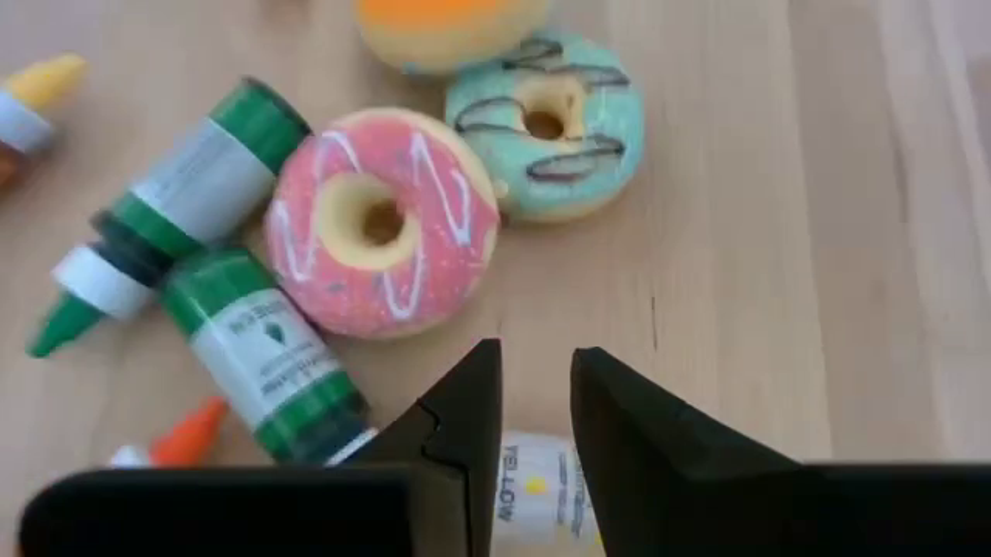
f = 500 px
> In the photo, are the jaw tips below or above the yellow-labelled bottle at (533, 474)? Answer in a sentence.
In the photo, the jaw tips are above the yellow-labelled bottle at (533, 474).
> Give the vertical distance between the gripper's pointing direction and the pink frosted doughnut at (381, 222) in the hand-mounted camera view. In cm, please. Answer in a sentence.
Nudge it 1.0 centimeters up.
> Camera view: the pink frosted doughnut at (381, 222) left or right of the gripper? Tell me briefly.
Left!
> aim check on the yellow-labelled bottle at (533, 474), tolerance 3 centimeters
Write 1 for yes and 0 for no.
0
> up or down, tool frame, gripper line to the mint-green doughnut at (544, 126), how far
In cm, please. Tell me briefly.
Estimate: 4.1 centimeters up.
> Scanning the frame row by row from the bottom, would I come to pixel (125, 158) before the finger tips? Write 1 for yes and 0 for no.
0.
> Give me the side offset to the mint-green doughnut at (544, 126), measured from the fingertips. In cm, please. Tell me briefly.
Looks like 1.1 centimeters to the right.
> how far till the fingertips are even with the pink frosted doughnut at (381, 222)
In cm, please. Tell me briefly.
8.3 centimeters more.
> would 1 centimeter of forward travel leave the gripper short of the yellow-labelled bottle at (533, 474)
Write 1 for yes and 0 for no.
1
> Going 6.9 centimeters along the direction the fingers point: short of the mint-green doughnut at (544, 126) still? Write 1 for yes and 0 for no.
1
